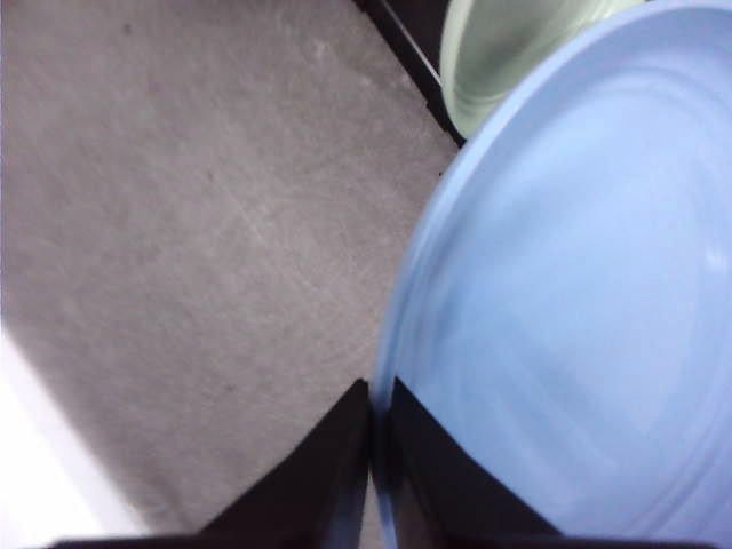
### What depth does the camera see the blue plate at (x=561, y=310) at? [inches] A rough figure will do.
6 inches

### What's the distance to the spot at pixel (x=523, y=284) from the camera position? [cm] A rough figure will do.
15 centimetres

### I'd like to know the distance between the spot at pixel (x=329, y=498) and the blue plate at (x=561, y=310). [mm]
109 millimetres

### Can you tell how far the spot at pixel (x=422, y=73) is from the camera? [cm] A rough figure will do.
37 centimetres

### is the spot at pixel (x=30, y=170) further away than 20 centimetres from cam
yes

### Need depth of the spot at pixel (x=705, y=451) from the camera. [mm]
187 millimetres

